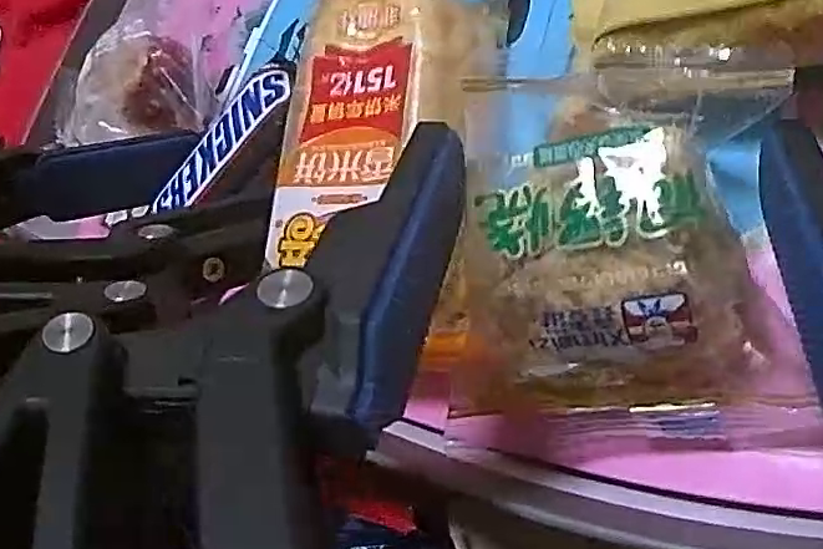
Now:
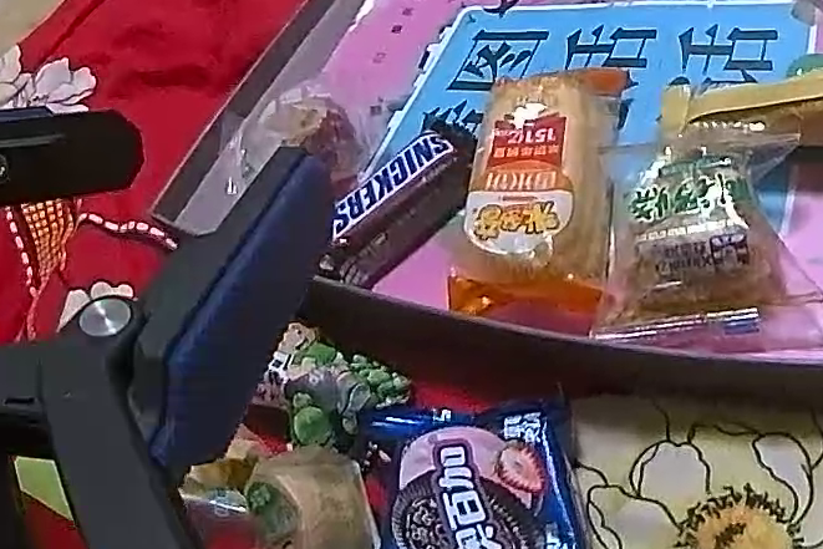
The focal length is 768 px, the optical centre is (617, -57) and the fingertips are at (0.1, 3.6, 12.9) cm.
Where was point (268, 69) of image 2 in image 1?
out of view
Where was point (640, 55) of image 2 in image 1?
out of view
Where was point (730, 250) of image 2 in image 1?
[658, 323]
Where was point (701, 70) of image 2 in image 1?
out of view
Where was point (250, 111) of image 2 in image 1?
[96, 56]
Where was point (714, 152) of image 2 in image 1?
[632, 115]
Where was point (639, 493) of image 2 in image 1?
out of view
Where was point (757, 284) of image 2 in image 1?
[713, 361]
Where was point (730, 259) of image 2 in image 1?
[660, 335]
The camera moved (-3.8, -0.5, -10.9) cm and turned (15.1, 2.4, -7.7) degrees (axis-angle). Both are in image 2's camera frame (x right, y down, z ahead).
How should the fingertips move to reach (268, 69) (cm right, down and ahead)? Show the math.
In image 1: out of view, so can't triangulate
Estimated depth ~ 32.7 cm
Right of the camera ~ -16.2 cm
Down from the camera ~ 5.8 cm
Offset = (right, down, depth) - fingertips = (-16.2, 5.8, 32.7) - (0.1, 3.6, 12.9) = (-16.3, 2.2, 19.8) cm
If I closed now, would that point be between the fingertips? no
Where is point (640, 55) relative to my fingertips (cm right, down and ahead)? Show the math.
In image 1: out of view, so can't triangulate
Estimated depth ~ 30.6 cm
Right of the camera = (x - centre x) * depth / focal length = (640 - 617) * 30.6 / 768 = 0.9 cm
Down from the camera = (y - centre y) * depth / focal length = (55 - (-57)) * 30.6 / 768 = 4.5 cm
Offset = (right, down, depth) - fingertips = (0.9, 4.5, 30.6) - (0.1, 3.6, 12.9) = (0.8, 0.9, 17.7) cm
If I closed now, would that point be between the fingertips? no
